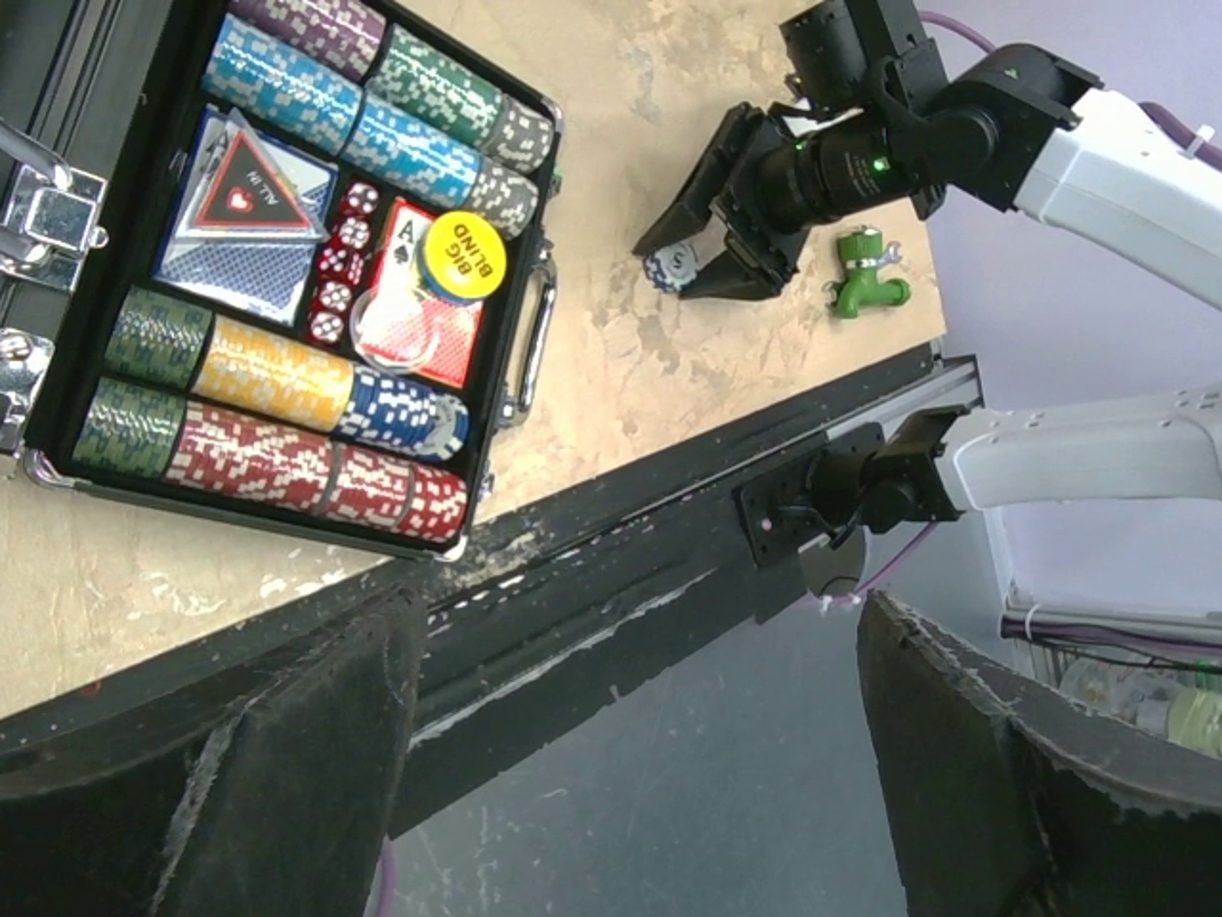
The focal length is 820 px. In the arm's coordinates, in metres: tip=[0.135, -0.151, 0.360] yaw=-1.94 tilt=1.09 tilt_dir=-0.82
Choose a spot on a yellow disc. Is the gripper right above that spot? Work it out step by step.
Yellow disc: at (463, 247)
Going straight down, the gripper lands at: (215, 554)
Error right in the picture ≈ 0.109 m
Error up in the picture ≈ 0.174 m
Picture right, in the arm's axes = (cos(yaw), sin(yaw)) = (cos(-1.94), sin(-1.94)) = (-0.361, -0.933)
Picture up, in the arm's axes = (-sin(yaw), cos(yaw)) = (0.933, -0.361)
Move = error right · picture right + error up · picture up = 0.109 · (-0.361, -0.933) + 0.174 · (0.933, -0.361) = (0.123, -0.165) m
Target = tip + move = (0.135, -0.151) + (0.123, -0.165) = (0.258, -0.316) m
Distance to move = √(0.123² + (-0.165)²) = 0.206 m
Lined up (within 0.02 m)? 0.206 ≥ 0.02, so no
